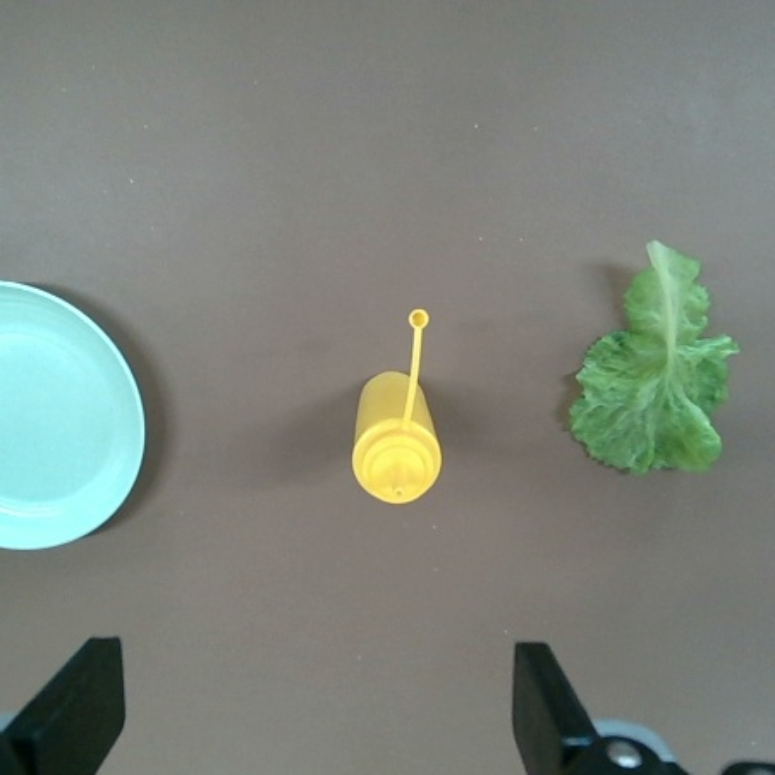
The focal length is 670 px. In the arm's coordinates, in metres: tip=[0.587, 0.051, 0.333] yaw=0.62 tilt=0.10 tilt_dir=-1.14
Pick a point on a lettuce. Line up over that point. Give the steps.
Lettuce: at (652, 378)
Spot straight below the gripper: (352, 436)
Error right in the image ≈ 0.207 m
Error up in the image ≈ 0.015 m
Image right, in the arm's axes = (cos(yaw), sin(yaw)) = (cos(0.62), sin(0.62)) = (0.814, 0.581)
Image up, in the arm's axes = (-sin(yaw), cos(yaw)) = (-0.581, 0.814)
Move = error right * image right + error up * image up = 0.207 * (0.814, 0.581) + 0.015 * (-0.581, 0.814) = (0.160, 0.132) m
Goal = tip + move = (0.587, 0.051) + (0.160, 0.132) = (0.747, 0.183) m
Distance to move = sqrt(0.160^2 + 0.132^2) = 0.207 m
Lined up to begin with (within 0.02 m)? 0.207 >= 0.02, so no
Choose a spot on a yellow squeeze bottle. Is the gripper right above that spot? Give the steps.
Yellow squeeze bottle: at (396, 451)
Spot straight below the gripper: (352, 436)
Error right in the image ≈ 0.023 m
Error up in the image ≈ 0.002 m
Image right, in the arm's axes = (cos(yaw), sin(yaw)) = (cos(0.62), sin(0.62)) = (0.814, 0.581)
Image up, in the arm's axes = (-sin(yaw), cos(yaw)) = (-0.581, 0.814)
Move = error right * image right + error up * image up = 0.023 * (0.814, 0.581) + 0.002 * (-0.581, 0.814) = (0.018, 0.015) m
Goal = tip + move = (0.587, 0.051) + (0.018, 0.015) = (0.605, 0.066) m
Distance to move = sqrt(0.018^2 + 0.015^2) = 0.023 m
Lined up (within 0.02 m)? 0.023 >= 0.02, so no
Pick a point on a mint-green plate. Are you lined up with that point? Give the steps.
Mint-green plate: at (7, 408)
Spot straight below the gripper: (352, 436)
Error right in the image ≈ -0.259 m
Error up in the image ≈ -0.003 m
Image right, in the arm's axes = (cos(yaw), sin(yaw)) = (cos(0.62), sin(0.62)) = (0.814, 0.581)
Image up, in the arm's axes = (-sin(yaw), cos(yaw)) = (-0.581, 0.814)
Move = error right * image right + error up * image up = -0.259 * (0.814, 0.581) + (-0.003) * (-0.581, 0.814) = (-0.209, -0.153) m
Goal = tip + move = (0.587, 0.051) + (-0.209, -0.153) = (0.378, -0.102) m
Distance to move = sqrt((-0.209)^2 + (-0.153)^2) = 0.259 m
Lined up (within 0.02 m)? 0.259 >= 0.02, so no
